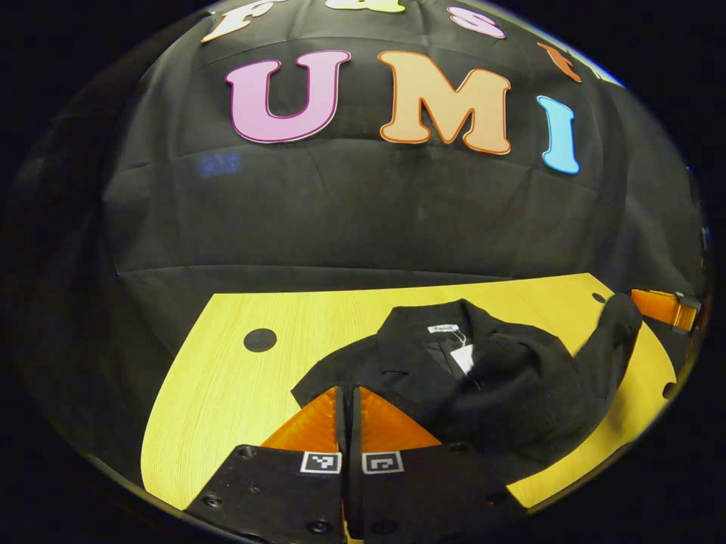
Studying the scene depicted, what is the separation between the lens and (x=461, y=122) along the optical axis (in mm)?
402

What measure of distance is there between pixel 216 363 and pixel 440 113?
2.148 feet

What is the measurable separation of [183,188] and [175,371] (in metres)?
0.47

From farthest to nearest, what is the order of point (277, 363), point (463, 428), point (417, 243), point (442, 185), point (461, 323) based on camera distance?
point (417, 243), point (442, 185), point (461, 323), point (277, 363), point (463, 428)

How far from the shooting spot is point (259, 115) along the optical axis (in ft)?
1.24

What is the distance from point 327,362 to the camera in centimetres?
27.6

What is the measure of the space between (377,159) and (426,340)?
403mm

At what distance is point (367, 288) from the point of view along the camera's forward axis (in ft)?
2.00

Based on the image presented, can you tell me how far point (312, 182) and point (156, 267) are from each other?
501 millimetres

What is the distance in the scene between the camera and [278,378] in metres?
0.25

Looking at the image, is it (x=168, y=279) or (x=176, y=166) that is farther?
(x=168, y=279)

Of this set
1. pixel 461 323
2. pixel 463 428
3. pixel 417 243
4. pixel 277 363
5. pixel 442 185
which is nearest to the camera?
pixel 463 428

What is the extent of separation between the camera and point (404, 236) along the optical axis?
550 millimetres

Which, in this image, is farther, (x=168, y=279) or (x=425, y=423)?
(x=168, y=279)

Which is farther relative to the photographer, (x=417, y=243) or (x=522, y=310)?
(x=417, y=243)

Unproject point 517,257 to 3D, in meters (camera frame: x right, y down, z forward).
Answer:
(0.457, -0.050, 0.601)

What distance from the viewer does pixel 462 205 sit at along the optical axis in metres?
0.52

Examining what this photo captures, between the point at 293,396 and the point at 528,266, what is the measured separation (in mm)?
720

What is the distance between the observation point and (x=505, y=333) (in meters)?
0.31

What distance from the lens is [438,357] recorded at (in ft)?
0.97

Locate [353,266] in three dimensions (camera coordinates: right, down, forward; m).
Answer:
(-0.023, -0.016, 0.580)

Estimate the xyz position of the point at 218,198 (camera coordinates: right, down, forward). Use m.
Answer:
(-0.328, -0.195, 0.455)

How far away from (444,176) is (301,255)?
389 mm
